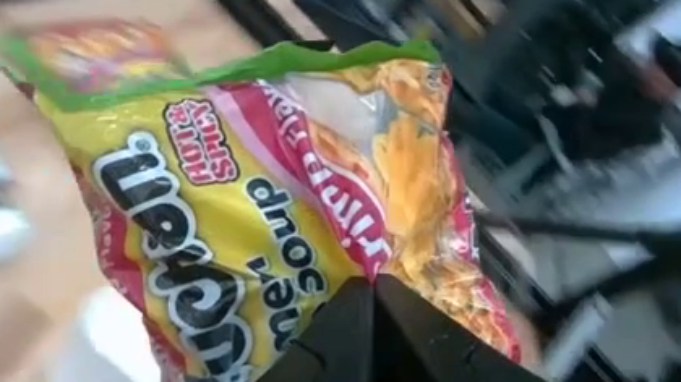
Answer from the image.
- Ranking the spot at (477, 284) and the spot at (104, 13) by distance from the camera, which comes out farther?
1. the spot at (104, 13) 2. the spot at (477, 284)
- 1. the spot at (104, 13)
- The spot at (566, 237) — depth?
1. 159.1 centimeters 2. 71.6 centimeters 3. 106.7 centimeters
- 2. 71.6 centimeters
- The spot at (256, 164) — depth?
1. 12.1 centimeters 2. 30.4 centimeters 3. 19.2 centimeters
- 1. 12.1 centimeters
